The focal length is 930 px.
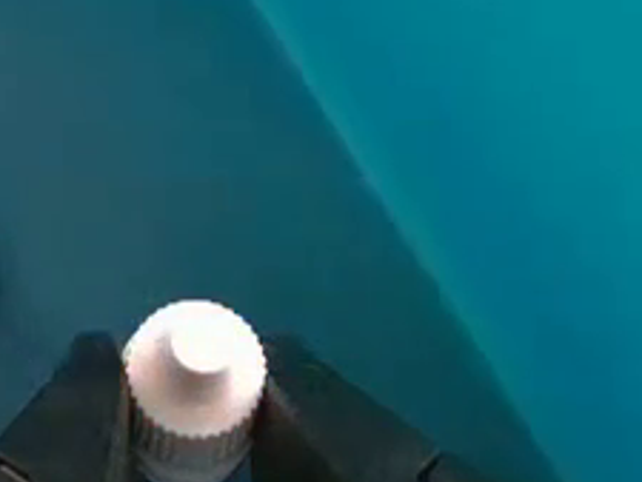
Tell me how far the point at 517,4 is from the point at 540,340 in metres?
0.050

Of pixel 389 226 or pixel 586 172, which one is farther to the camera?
pixel 389 226

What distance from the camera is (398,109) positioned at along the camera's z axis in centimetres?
14.2

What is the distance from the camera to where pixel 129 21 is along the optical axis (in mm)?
148

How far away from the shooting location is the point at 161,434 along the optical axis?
0.318 ft

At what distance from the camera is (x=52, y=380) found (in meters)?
0.087

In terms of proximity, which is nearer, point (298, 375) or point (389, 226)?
point (298, 375)

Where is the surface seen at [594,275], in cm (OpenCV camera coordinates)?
(3.2, 0.4, 12.2)

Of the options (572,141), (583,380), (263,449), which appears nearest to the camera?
(263,449)

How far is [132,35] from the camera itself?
5.81 inches

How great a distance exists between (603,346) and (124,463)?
0.238 ft

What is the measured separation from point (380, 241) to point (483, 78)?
3.2 centimetres

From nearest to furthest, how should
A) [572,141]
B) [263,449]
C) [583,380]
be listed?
[263,449] < [572,141] < [583,380]

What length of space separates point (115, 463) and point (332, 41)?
0.089 meters

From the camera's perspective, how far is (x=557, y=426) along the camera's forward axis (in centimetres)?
13.9

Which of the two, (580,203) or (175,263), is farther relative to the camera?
(175,263)

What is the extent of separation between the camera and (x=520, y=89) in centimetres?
11.5

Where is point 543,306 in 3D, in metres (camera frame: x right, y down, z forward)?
(0.029, 0.009, 0.134)

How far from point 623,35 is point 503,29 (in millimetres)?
18

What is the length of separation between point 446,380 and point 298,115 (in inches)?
1.79

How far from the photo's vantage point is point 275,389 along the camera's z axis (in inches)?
3.60

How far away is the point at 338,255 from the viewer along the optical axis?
0.467ft

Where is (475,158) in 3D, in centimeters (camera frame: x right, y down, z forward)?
(2.0, -1.1, 13.1)
